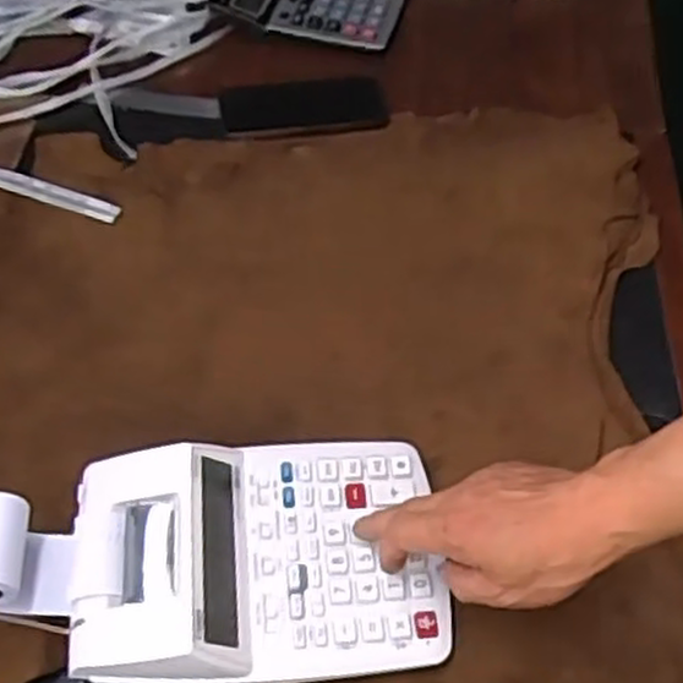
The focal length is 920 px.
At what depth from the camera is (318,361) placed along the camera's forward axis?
713 millimetres

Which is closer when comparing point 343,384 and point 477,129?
point 343,384

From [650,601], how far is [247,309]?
37.6 centimetres

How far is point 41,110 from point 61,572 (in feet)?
1.795

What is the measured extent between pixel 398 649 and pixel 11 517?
24.1 centimetres

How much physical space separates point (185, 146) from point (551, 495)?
55.0 centimetres

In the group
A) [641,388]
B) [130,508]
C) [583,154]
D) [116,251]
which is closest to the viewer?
[130,508]

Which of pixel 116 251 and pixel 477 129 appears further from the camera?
pixel 477 129

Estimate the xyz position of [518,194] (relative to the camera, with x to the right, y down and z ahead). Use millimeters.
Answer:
(160, -132, 831)

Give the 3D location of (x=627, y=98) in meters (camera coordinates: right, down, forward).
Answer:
(0.295, -0.249, 0.953)

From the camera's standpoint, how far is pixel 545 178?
2.785ft

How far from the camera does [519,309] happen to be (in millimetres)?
749

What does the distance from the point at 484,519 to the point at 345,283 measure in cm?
32.0

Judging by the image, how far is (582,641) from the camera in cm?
55.5

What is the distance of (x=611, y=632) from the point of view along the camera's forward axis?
0.559m

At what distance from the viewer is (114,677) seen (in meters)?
0.521

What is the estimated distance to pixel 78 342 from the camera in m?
0.734

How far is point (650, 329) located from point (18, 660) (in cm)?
52.2

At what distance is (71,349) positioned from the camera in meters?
0.731

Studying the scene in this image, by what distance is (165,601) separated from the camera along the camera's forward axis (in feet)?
1.741

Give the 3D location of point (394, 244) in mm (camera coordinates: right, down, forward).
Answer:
(47, -82, 795)

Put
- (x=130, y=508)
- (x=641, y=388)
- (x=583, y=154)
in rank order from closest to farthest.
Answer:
(x=130, y=508) < (x=641, y=388) < (x=583, y=154)
